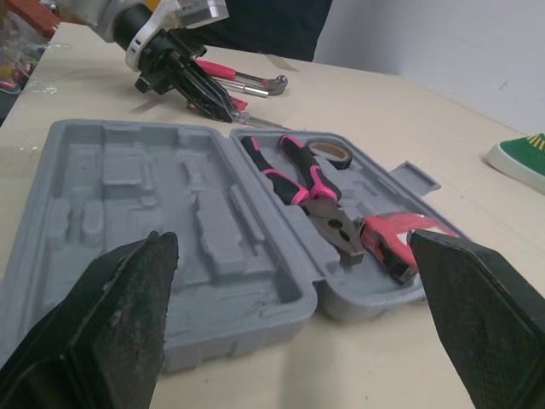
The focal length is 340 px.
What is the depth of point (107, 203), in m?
0.183
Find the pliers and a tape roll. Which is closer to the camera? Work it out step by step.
Pliers: at (318, 199), depth ~ 22.8 cm
Tape roll: at (334, 152), depth ~ 31.9 cm
Comparison: 22.8 < 31.9
Closer to the camera: pliers
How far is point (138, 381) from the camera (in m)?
0.067
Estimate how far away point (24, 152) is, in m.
0.234
